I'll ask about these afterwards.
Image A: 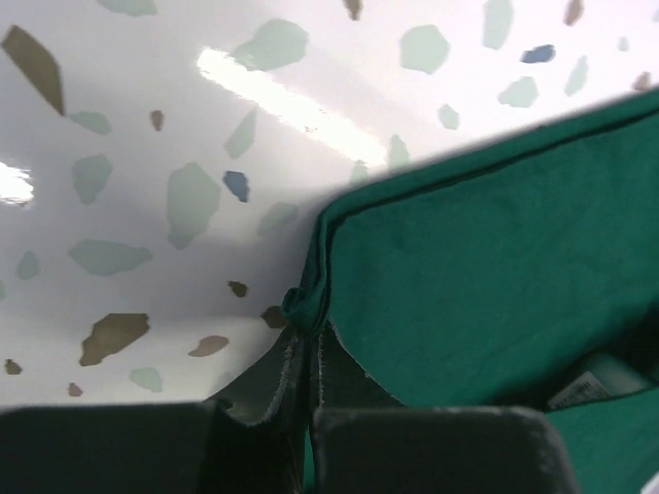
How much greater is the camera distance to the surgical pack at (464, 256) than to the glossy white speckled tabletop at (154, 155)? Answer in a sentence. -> Depth-wise, the surgical pack at (464, 256) exceeds the glossy white speckled tabletop at (154, 155) by 3.0 inches.
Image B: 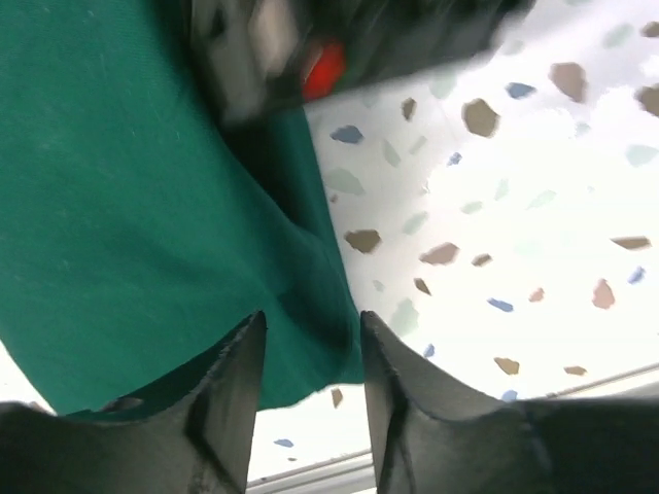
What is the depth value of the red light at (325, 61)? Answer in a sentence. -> Relative to the camera, the red light at (325, 61) sits at a depth of 2.7 inches.
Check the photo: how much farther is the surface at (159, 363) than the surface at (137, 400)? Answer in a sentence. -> With the surface at (137, 400) set to zero depth, the surface at (159, 363) sits at 4.7 inches.
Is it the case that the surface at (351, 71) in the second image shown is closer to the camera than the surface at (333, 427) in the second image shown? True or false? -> true
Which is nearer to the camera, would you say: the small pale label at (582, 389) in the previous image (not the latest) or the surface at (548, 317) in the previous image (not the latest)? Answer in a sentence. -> Depth-wise, of the small pale label at (582, 389) in the previous image (not the latest) and the surface at (548, 317) in the previous image (not the latest), the nearer is the surface at (548, 317) in the previous image (not the latest).
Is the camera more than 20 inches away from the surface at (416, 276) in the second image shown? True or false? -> false
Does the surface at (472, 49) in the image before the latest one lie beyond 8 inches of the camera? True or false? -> false
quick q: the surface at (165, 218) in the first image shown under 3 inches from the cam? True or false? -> false
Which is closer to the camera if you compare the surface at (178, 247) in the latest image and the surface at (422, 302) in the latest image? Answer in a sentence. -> Between the surface at (178, 247) in the latest image and the surface at (422, 302) in the latest image, the lens is nearest to the surface at (178, 247) in the latest image.
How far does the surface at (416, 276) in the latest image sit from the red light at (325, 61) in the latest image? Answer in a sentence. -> The distance separating the red light at (325, 61) in the latest image and the surface at (416, 276) in the latest image is roughly 6.9 inches.
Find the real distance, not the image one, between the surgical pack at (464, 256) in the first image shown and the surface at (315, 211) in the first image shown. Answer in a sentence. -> In the real scene, the surgical pack at (464, 256) in the first image shown and the surface at (315, 211) in the first image shown are separated by 3.2 inches, point to point.
